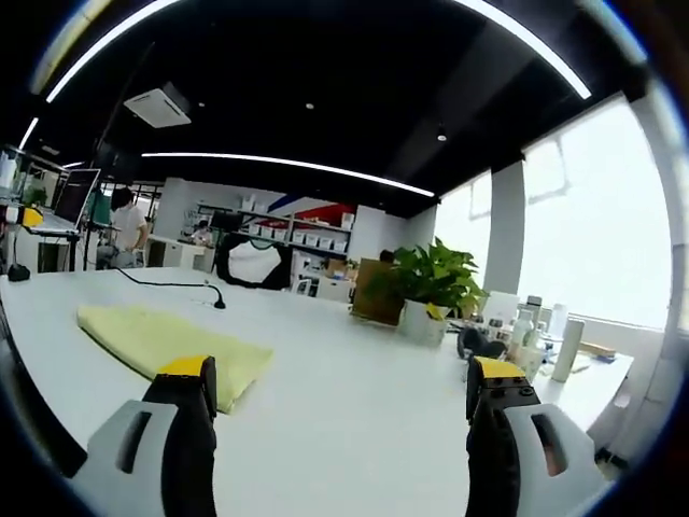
<question>Taking the table at x=355, y=399 as the closer one, how much farther is the potted plant at x=432, y=283? Roughly is fine.</question>
<answer>About 39 centimetres.</answer>
<question>what depth is point x=324, y=296 at
Roughly is fine.</question>
<answer>The camera is 306 centimetres from point x=324, y=296.</answer>
<question>Point x=454, y=418 is how far from the camera? Roughly is fine.</question>
<answer>Estimated at 25 centimetres.</answer>
<question>How far from the camera would you say point x=280, y=212 is? Roughly is fine.</question>
<answer>Close to 546 centimetres.</answer>
<question>Estimate the extra distance from the camera to point x=307, y=347 compared with point x=404, y=448. Roughly is fine.</question>
<answer>Around 30 centimetres, I think.</answer>
